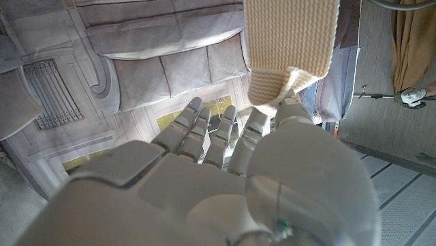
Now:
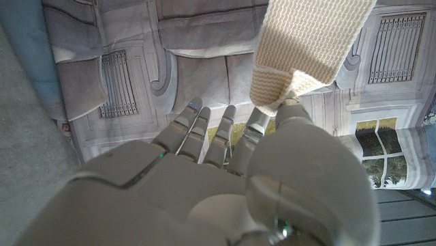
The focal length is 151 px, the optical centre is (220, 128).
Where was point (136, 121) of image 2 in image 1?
[83, 125]
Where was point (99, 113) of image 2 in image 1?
[37, 125]
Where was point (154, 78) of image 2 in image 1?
[93, 83]
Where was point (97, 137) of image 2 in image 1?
[41, 149]
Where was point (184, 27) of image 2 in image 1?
[115, 33]
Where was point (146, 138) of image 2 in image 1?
[98, 139]
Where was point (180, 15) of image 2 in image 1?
[107, 21]
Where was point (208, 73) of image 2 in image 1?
[146, 72]
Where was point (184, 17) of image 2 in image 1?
[113, 23]
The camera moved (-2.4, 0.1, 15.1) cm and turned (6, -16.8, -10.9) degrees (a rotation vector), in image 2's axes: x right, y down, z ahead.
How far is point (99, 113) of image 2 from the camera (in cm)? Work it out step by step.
Match in image 1: (37, 125)
Lens distortion: small
Without the rotation = (37, 125) rotated by (-6, 16.8, 10.9) degrees = (121, 117)
Shift in x = 121 - 99 = 22 px
Pixels from centre = 121 - 220 = -99 px
Depth = (focal length × move right - pixels from centre × move ahead) / shift = (151 × (-2.4) - (-99) × 15.1) / 22 = (-362.4 - (-1494.9)) / 22 = 1132.5 / 22 = 51.5 cm
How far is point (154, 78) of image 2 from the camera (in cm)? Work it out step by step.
Match in image 1: (93, 83)
Lens distortion: small, but non-square pixels can throw off triangulation
Estimated depth ≈ 49.0 cm
